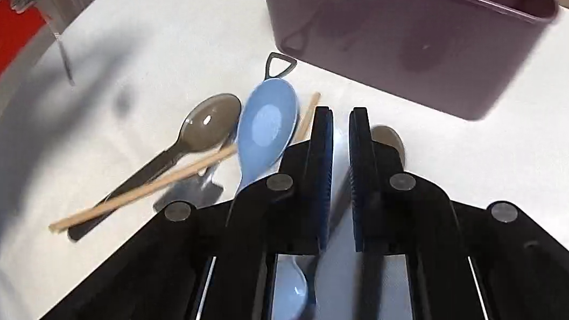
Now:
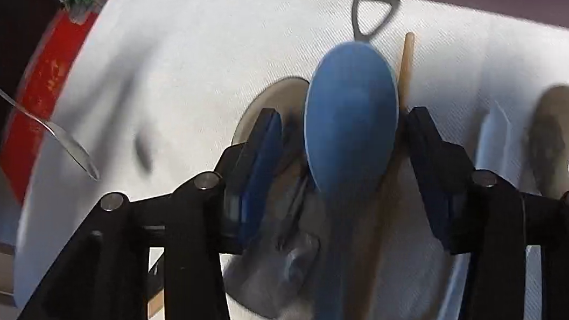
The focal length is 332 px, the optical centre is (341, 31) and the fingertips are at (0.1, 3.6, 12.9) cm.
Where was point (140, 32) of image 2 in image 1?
[119, 40]
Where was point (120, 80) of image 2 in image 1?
[103, 63]
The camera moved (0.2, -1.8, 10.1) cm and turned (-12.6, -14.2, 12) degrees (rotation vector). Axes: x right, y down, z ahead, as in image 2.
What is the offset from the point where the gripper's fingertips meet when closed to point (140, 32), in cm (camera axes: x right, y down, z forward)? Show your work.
Same point in image 1: (119, 40)
Lens distortion: too large to triangulate
Depth by eye ≈ 21.0 cm
Right of the camera ≈ -14.7 cm
Down from the camera ≈ 0.0 cm
Offset = (right, down, depth) - fingertips = (-14.7, 0.0, 21.0) - (0.1, 3.6, 12.9) = (-14.8, -3.6, 8.1) cm
Between the fingers? no
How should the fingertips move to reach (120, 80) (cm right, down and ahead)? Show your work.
Same point in image 1: (103, 63)
Lens distortion: too large to triangulate
Depth by eye ≈ 19.1 cm
Right of the camera ≈ -15.3 cm
Down from the camera ≈ 3.4 cm
Offset = (right, down, depth) - fingertips = (-15.3, 3.4, 19.1) - (0.1, 3.6, 12.9) = (-15.4, -0.2, 6.2) cm
Between the fingers? no
